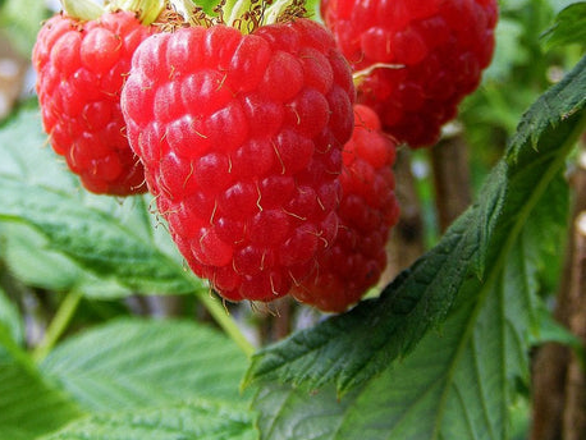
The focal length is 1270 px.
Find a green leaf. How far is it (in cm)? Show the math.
Pixel: (146, 365)
Edge pixels: (41, 367), (246, 362)
Span in the image = sqrt((246 - 41)^2 + (367 - 362)^2) = 205 px
Physical span ≈ 3.5 cm
Depth = focal length * physical span / span in the image = 1270 * 3.5 / 205 = 21.7 cm
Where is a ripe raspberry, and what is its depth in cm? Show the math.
Pixel: (242, 147)
Edge pixels: (224, 24), (265, 298)
Span in the image = sqrt((265 - 224)^2 + (298 - 24)^2) = 277 px
Physical span ≈ 2.5 cm
Depth = focal length * physical span / span in the image = 1270 * 2.5 / 277 = 11.5 cm
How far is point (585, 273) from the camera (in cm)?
17.5
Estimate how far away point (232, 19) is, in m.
0.12
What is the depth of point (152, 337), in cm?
22.0
